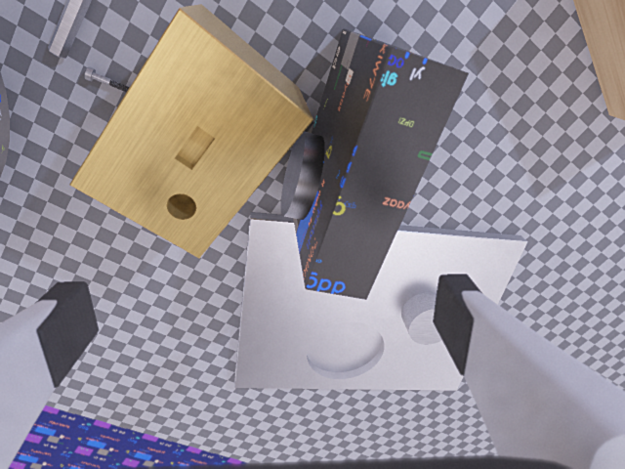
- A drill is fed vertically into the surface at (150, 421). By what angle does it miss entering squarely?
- 0°
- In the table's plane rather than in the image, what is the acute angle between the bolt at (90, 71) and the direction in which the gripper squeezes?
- 25°
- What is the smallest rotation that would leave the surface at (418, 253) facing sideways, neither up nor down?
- 90°
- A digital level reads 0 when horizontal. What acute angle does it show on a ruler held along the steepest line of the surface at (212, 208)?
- 0°
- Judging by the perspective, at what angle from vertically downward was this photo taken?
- 31°
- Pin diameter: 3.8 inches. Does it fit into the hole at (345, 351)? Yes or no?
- no
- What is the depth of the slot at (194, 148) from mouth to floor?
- 0.2 inches
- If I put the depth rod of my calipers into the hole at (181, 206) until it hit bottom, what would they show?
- 0.6 inches
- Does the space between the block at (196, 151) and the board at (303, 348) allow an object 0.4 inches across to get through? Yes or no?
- yes
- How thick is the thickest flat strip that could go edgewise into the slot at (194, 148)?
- 0.3 inches
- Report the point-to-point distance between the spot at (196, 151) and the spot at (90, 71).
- 2.9 inches
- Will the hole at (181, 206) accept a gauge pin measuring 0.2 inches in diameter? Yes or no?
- yes
